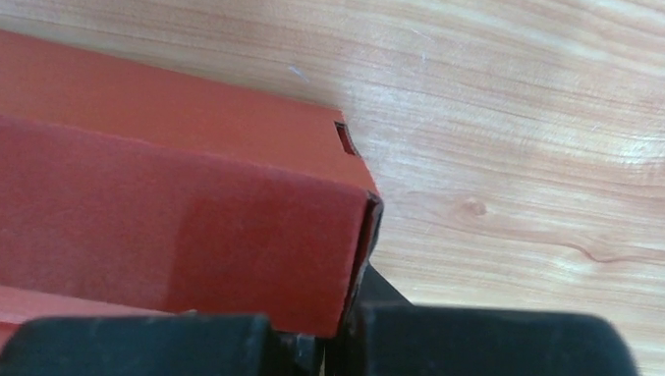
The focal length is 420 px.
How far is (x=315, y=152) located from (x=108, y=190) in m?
0.04

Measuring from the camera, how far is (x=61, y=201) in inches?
2.63

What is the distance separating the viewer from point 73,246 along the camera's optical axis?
69 mm

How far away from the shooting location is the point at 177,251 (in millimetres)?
70

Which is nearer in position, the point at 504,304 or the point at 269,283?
the point at 269,283

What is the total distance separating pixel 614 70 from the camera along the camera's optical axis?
0.473 ft

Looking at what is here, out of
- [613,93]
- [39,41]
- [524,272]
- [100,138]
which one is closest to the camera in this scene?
[100,138]

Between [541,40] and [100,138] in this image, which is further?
[541,40]

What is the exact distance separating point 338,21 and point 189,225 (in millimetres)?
89

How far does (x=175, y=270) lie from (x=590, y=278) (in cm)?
16.8

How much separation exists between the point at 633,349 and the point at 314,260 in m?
0.19

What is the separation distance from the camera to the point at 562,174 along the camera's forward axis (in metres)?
0.15

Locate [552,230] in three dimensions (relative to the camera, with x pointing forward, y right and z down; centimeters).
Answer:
(16.3, 8.5, 1.6)

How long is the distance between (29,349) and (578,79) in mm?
163

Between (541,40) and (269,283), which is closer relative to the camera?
(269,283)

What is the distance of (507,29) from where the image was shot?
0.448 ft

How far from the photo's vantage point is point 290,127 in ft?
0.33

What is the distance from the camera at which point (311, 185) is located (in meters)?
0.07

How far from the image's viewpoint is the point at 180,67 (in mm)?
132

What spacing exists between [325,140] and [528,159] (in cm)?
9.2

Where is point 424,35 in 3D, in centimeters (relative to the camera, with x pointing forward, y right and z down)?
(13.5, 2.9, -4.9)

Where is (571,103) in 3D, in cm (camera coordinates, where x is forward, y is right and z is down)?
(14.7, 8.3, -2.9)

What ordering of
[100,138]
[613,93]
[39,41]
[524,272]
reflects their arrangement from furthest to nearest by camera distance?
[524,272], [613,93], [39,41], [100,138]
